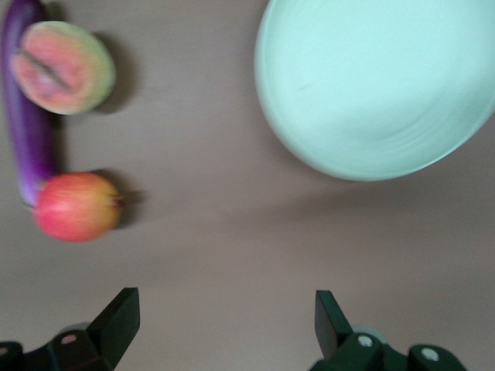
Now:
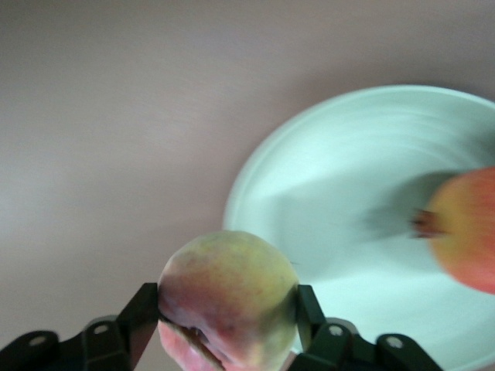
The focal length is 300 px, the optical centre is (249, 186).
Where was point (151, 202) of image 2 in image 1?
[188, 31]
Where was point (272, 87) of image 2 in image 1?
out of view
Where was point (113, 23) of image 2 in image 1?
out of view
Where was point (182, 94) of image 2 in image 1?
out of view
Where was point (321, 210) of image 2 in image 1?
[336, 35]
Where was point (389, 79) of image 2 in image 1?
out of view
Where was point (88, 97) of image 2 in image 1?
out of view
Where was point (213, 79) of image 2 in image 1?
out of view
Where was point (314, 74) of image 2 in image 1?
out of view
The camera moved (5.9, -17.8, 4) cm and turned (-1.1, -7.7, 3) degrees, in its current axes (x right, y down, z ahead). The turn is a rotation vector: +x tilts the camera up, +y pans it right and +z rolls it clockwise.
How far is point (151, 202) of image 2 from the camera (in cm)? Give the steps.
Match in image 1: (188, 31)
Lens distortion: small
Without the rotation = (188, 31) rotated by (1.1, 7.7, -3) degrees = (221, 29)
Parallax in y = 29 - 202 = -173 px
Pixels from centre = 29 - 186 = -157 px
Depth = (focal length × move down - pixels from centre × move ahead) / parallax = (300 × (-17.8) - (-157) × 4) / (-173) = (-5340 - (-628)) / (-173) = -4712 / (-173) = 27.2 cm
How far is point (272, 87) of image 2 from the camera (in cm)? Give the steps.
Match in image 1: out of view, so can't triangulate
Depth ≈ 22.0 cm
